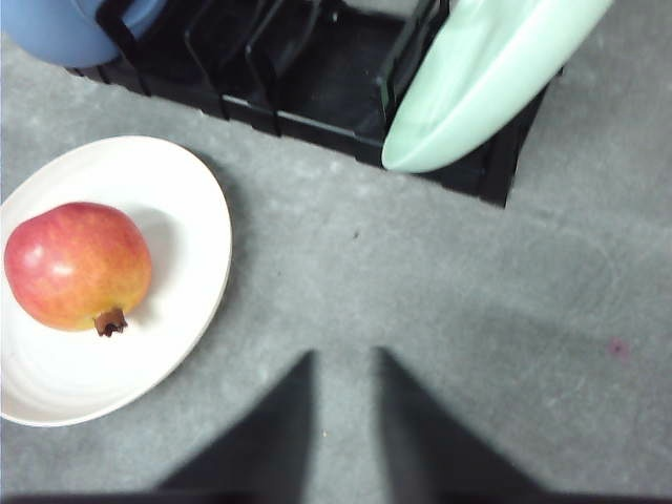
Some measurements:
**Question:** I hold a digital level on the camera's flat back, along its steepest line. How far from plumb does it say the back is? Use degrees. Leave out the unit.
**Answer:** 63

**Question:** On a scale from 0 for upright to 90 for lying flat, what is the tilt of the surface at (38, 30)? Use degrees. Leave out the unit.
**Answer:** 19

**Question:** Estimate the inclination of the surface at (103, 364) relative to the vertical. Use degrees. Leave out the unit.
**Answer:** 86

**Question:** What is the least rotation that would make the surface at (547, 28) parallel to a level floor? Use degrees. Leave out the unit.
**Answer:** 71

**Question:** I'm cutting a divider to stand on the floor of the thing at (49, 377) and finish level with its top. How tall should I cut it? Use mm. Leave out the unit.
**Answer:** 27

